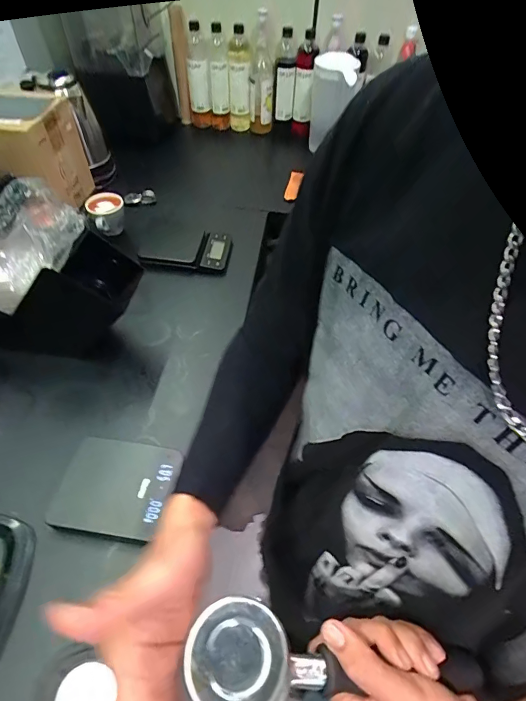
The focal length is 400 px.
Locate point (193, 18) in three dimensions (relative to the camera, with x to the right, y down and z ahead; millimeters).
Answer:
(-206, -979, 1169)

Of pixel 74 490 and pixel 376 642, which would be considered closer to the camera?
pixel 376 642

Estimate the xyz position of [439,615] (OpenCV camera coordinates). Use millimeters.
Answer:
(136, 205, 306)

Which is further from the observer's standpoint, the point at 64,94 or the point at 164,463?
the point at 64,94

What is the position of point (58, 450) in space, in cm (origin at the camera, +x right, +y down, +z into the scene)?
(-31.6, 15.4, 61.3)

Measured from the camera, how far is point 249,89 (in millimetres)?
1259

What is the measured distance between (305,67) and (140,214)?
2.257 ft

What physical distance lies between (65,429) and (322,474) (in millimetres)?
459

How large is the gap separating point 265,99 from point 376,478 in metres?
1.353

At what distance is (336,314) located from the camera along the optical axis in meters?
0.295

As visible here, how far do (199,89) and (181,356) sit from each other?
3.469ft

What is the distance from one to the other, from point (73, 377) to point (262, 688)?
610mm

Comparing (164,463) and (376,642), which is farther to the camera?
(164,463)

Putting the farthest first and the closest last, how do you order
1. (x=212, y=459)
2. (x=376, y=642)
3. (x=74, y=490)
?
(x=74, y=490)
(x=212, y=459)
(x=376, y=642)

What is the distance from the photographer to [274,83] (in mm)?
1245

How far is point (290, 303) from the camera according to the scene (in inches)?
16.75

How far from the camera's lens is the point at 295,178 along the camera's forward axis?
1150mm

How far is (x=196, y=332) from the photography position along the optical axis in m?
0.792

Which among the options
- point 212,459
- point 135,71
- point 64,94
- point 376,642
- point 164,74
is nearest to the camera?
point 376,642

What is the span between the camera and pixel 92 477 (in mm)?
559

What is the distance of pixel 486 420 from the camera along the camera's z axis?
8.14 inches

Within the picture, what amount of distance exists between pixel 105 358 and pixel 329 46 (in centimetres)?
107.8

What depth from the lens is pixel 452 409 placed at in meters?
0.219
